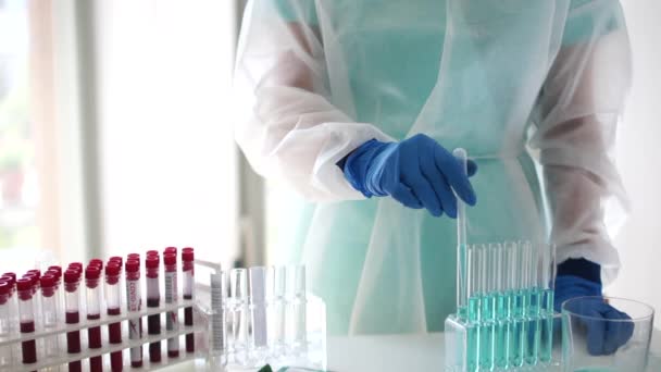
Input: longest dimension the glass test tube seen at x=461, y=244
In cm, please. Round it.
Output: Somewhere around 17 cm.
Input: I need the length of the test tube with red cap seen at x=171, y=299. In cm, please. Round it.
Output: Best guess, 11 cm.
Input: What length does the blood sample test tube seen at x=134, y=308 have? In cm, please. Round it.
Output: Probably 11 cm.
